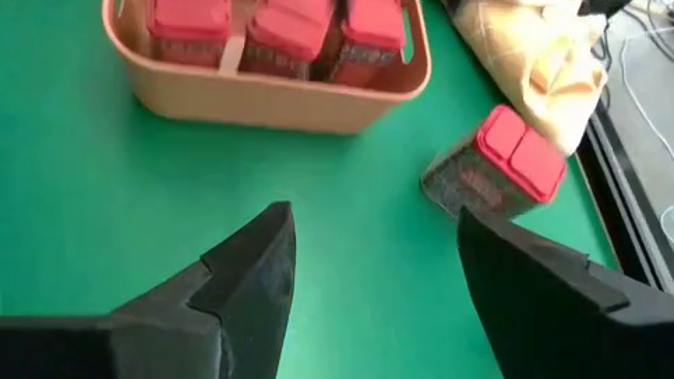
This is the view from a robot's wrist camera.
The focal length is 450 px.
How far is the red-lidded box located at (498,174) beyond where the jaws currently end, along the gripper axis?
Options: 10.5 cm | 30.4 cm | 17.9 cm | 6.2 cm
17.9 cm
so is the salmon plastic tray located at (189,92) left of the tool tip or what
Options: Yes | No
Yes
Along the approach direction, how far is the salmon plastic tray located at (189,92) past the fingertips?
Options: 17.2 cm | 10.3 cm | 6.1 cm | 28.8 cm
17.2 cm
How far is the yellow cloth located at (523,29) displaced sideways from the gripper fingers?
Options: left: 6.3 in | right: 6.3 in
right: 6.3 in
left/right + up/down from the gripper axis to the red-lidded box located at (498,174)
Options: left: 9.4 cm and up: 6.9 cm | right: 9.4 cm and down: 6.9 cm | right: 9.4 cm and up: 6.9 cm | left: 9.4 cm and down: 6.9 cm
right: 9.4 cm and down: 6.9 cm
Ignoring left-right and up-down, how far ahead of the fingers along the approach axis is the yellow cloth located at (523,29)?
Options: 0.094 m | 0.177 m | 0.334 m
0.334 m
